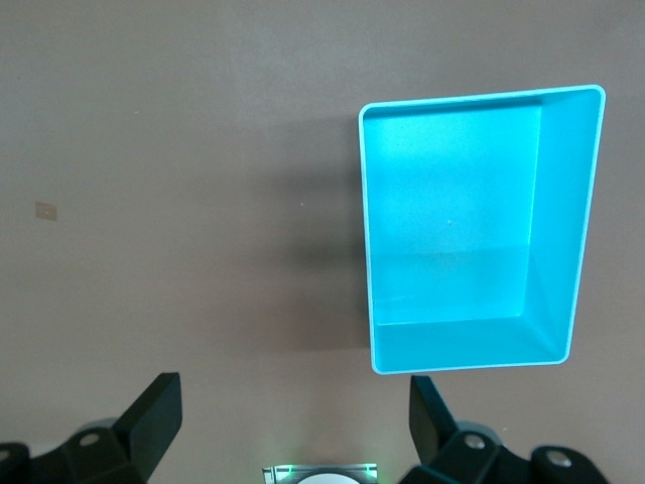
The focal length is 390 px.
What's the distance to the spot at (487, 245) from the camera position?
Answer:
That's 53.2 centimeters.
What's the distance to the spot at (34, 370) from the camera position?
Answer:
That's 61.6 centimeters.
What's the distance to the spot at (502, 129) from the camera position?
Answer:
That's 48.3 centimeters.
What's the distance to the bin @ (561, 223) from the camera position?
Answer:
That's 45.5 centimeters.
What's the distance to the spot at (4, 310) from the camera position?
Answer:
That's 58.2 centimeters.
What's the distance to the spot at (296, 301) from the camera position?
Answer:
That's 56.7 centimeters.
